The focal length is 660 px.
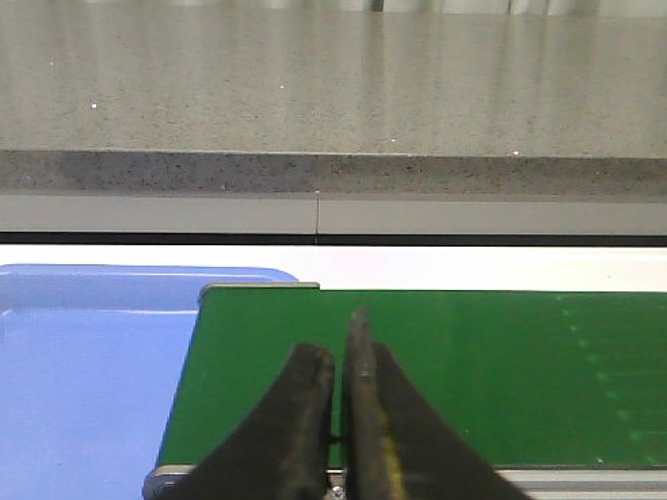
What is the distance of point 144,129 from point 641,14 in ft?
2.955

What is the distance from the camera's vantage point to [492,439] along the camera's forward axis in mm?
331

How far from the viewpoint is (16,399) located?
448 mm

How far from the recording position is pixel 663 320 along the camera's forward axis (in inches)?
16.33

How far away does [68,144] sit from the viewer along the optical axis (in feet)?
1.940

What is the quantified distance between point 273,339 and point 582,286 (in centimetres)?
30.8

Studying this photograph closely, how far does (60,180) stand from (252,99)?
218 mm

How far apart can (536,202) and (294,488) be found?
57.5 cm

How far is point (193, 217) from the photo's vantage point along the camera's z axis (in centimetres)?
62.0

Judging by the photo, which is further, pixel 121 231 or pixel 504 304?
pixel 121 231

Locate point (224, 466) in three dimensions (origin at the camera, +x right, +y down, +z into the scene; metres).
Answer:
(-0.012, 0.024, 0.074)

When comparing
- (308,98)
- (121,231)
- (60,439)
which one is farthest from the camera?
(308,98)

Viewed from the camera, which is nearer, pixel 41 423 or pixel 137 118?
pixel 41 423

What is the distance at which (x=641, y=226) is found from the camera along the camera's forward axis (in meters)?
0.625

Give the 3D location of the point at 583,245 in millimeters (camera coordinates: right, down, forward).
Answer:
(239, -4, 635)

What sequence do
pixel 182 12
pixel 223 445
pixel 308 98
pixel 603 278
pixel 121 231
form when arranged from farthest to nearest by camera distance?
pixel 182 12, pixel 308 98, pixel 121 231, pixel 603 278, pixel 223 445

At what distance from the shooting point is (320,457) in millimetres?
85

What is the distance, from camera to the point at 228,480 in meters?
0.071

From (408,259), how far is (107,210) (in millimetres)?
280

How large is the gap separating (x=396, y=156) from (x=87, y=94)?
1.157 feet

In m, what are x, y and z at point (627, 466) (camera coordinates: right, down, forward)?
(0.139, 0.102, 0.318)

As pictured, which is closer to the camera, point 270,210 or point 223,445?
point 223,445

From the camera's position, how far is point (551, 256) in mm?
619
